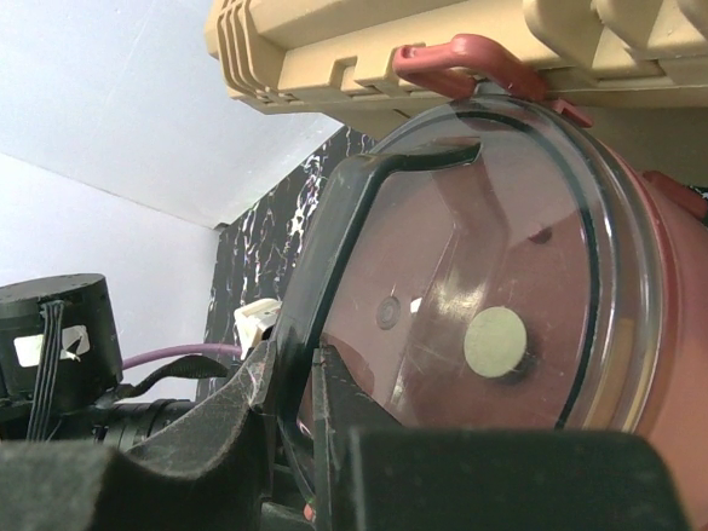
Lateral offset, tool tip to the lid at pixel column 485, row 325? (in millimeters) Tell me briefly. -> Roughly 56 millimeters to the right for the lid at pixel column 485, row 325.
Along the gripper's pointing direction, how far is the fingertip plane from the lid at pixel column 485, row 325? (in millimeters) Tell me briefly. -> 10 millimeters.
